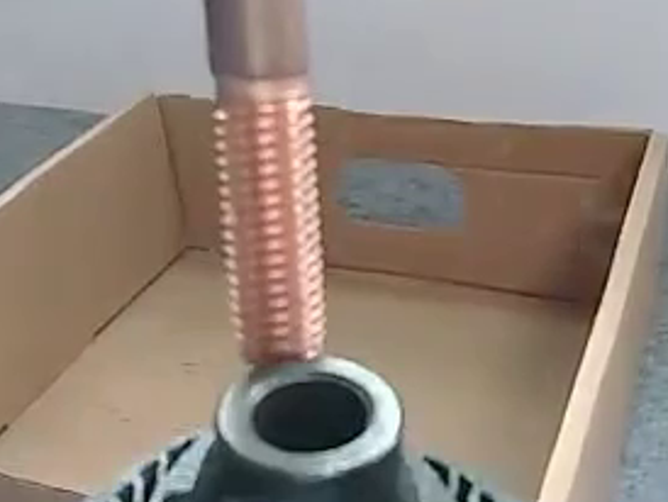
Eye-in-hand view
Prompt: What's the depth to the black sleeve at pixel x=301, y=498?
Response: 4.1 in

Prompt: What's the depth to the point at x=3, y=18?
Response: 22.7 in

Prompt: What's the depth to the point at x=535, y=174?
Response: 14.1 in

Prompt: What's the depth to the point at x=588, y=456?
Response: 8.8 in

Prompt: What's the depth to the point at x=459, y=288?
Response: 15.4 in

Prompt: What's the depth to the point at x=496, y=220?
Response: 14.7 in

